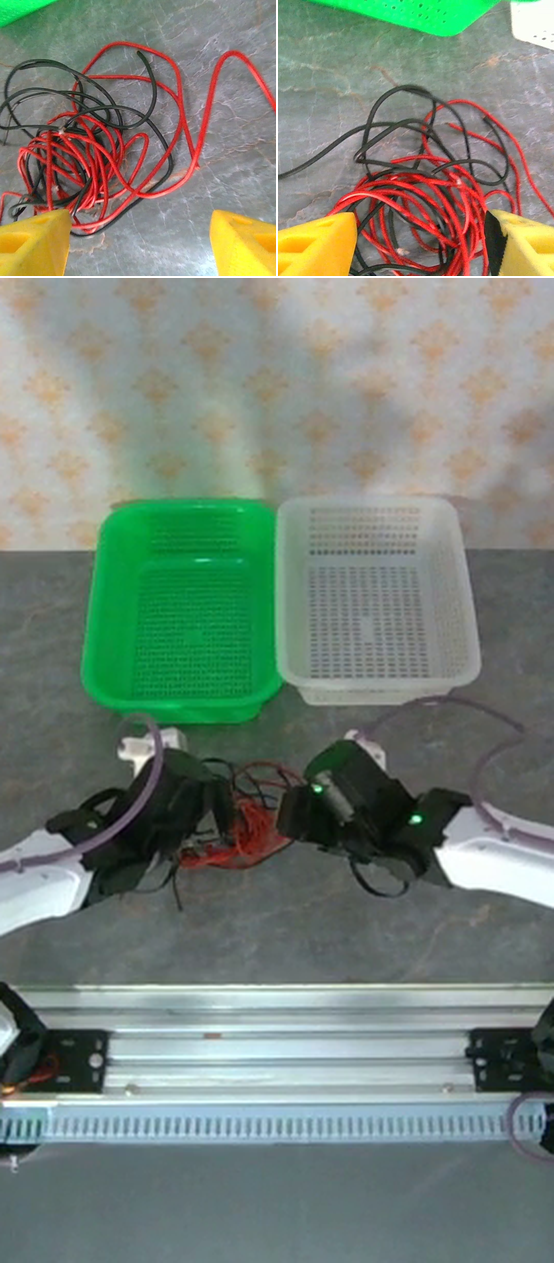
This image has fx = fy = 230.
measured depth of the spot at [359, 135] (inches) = 7
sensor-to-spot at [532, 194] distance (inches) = 9
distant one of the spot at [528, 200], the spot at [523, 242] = spot at [528, 200]
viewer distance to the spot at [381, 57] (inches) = 8
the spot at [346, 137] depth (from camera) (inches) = 7
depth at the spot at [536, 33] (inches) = 9
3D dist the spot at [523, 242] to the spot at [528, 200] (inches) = 7
